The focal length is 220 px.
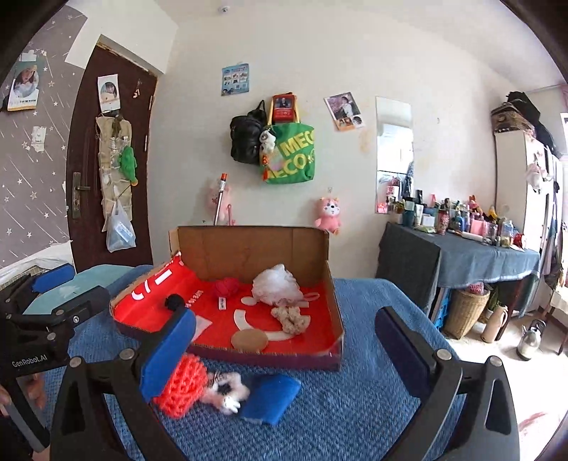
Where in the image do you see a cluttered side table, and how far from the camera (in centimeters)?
(462, 255), 77.5 centimeters

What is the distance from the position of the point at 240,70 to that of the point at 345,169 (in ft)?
3.575

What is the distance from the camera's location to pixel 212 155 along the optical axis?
1377mm

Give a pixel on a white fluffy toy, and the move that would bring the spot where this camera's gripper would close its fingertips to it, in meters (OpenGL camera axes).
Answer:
[227,390], offset (-0.068, -0.133, -0.080)

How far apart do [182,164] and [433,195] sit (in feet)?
6.272

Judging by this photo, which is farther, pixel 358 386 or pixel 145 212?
pixel 145 212

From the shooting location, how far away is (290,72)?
3.890 feet

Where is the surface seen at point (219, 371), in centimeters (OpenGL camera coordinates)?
(-8.5, -16.3, -24.1)

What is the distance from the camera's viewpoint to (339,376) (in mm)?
241

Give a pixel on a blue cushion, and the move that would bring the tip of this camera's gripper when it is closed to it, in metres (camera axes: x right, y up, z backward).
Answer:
(272, 399), offset (-0.015, -0.132, -0.067)

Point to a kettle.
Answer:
[531, 339]

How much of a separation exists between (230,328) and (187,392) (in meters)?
0.165

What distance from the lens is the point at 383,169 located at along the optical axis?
1.333 m

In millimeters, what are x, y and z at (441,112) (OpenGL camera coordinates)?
(1261, 1076, -1153)

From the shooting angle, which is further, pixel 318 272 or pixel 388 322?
pixel 318 272

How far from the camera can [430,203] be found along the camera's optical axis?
1.333 meters

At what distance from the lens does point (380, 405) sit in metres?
0.183

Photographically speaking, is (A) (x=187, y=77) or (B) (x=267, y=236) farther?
(A) (x=187, y=77)

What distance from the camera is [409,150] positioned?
127.7 centimetres

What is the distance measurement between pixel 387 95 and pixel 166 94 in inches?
67.61

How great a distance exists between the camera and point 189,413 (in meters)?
0.173
